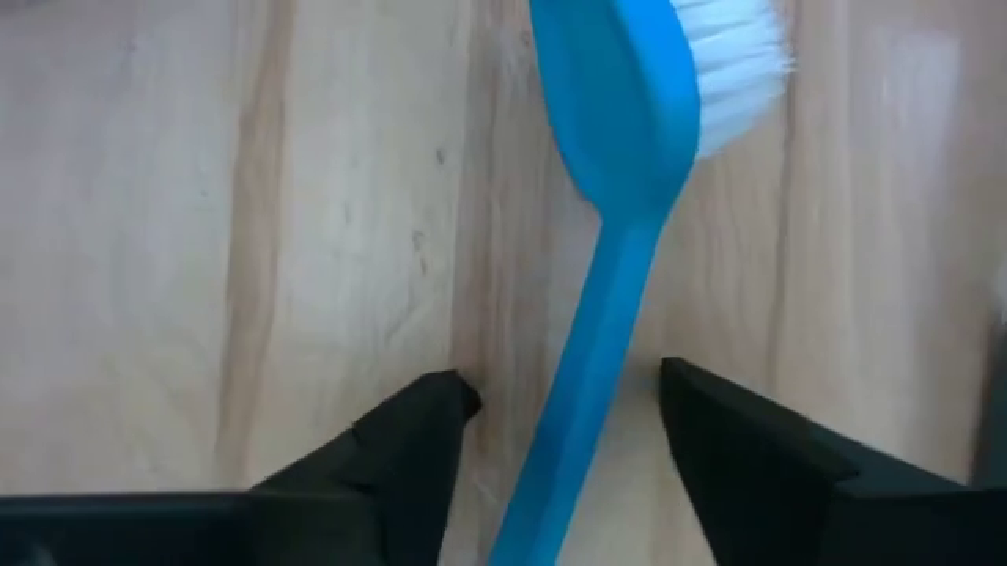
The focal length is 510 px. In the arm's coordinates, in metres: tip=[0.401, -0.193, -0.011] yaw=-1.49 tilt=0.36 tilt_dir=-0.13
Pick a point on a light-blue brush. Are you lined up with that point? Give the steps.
Light-blue brush: at (619, 187)
Going straight down, the gripper lands at: (554, 377)
Error right in the image: about 0.008 m
Error up in the image: about 0.036 m
Image right, in the arm's axes = (cos(yaw), sin(yaw)) = (cos(-1.49), sin(-1.49)) = (0.081, -0.997)
Image up, in the arm's axes = (-sin(yaw), cos(yaw)) = (0.997, 0.081)
Move = error right * image right + error up * image up = 0.008 * (0.081, -0.997) + 0.036 * (0.997, 0.081) = (0.037, -0.005) m
New position = tip + move = (0.401, -0.193) + (0.037, -0.005) = (0.438, -0.198) m
Distance to move = sqrt(0.037^2 + (-0.005)^2) = 0.037 m
Lined up (within 0.02 m)? 0.037 >= 0.02, so no
